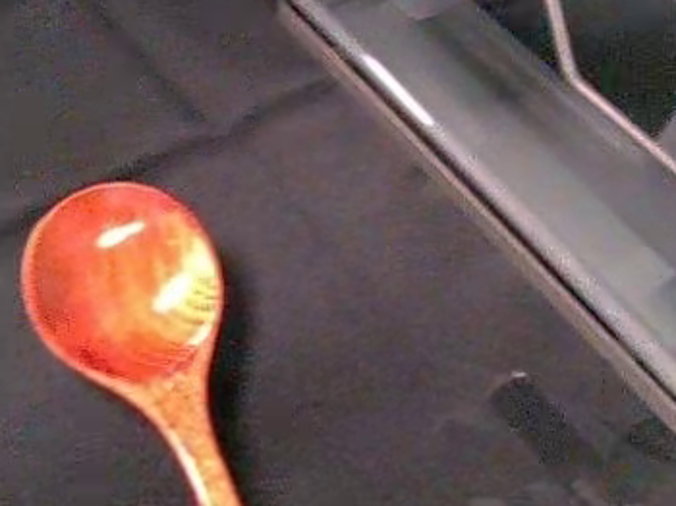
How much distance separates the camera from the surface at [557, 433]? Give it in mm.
255 mm

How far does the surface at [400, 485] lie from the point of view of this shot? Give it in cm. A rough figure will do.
24 cm

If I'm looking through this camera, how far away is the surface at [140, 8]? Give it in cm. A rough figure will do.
33 cm

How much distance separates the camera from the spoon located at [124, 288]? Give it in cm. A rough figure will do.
25 cm

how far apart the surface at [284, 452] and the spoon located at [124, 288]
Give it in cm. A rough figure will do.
7 cm

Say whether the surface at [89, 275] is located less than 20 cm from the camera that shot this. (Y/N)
N

